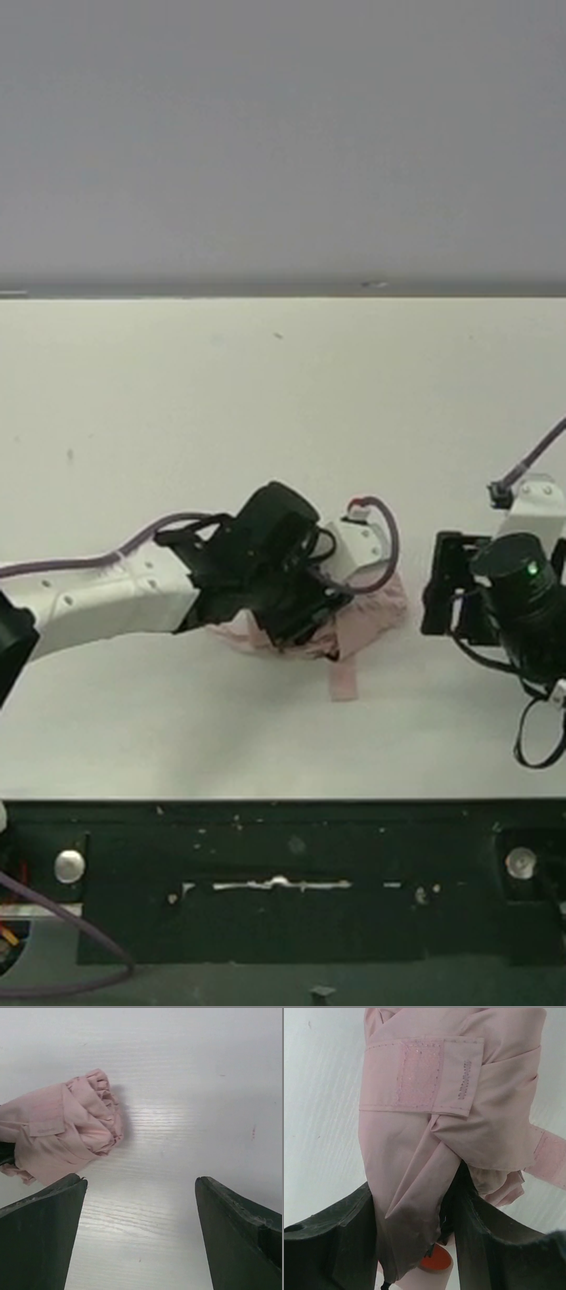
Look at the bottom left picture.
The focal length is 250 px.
- finger-to-umbrella @ (66, 1128) gap: 9.8 cm.
